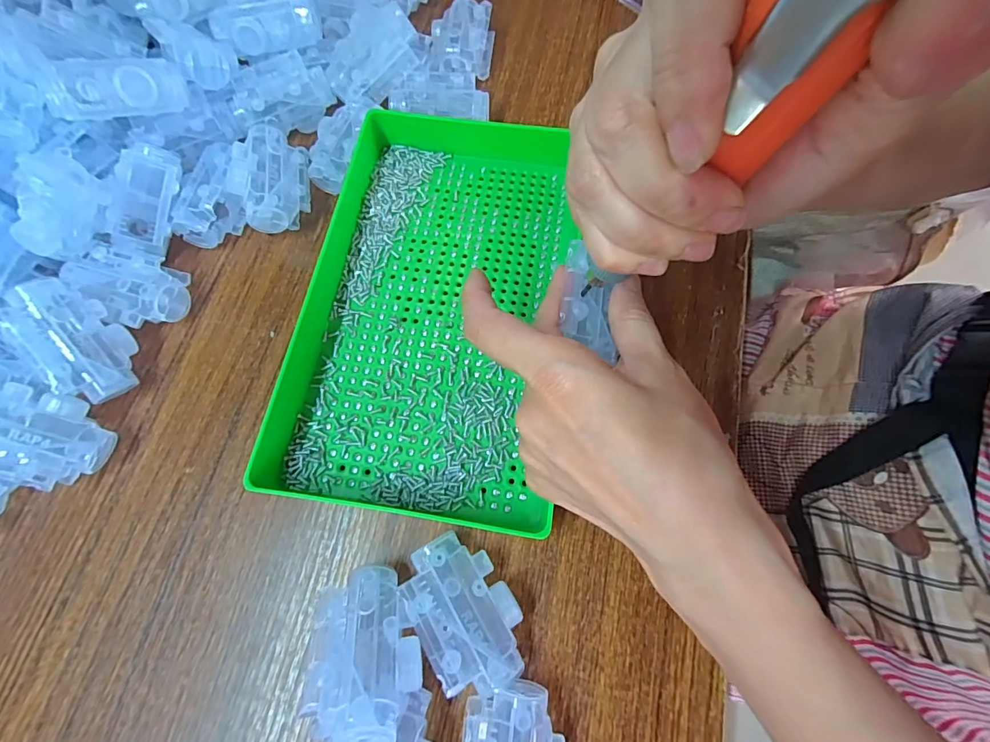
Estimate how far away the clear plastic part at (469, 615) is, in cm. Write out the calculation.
Edges: (423, 546), (504, 686)
True size ≈ 7.8 cm
Size in pixels = √((504 − 423)² + (686 − 546)²) = 162 px
Focal length ≈ 450 px
Depth = focal length × true size ÷ size in pixels = 450 × 7.8 ÷ 162 = 21.7 cm
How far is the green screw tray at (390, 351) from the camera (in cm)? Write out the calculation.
Edges: (458, 118), (393, 511)
True size ≈ 23.9 cm
Size in pixels = √((458 − 393)² + (511 − 118)²) = 398 px
Depth = focal length × true size ÷ size in pixels = 450 × 23.9 ÷ 398 = 27.0 cm
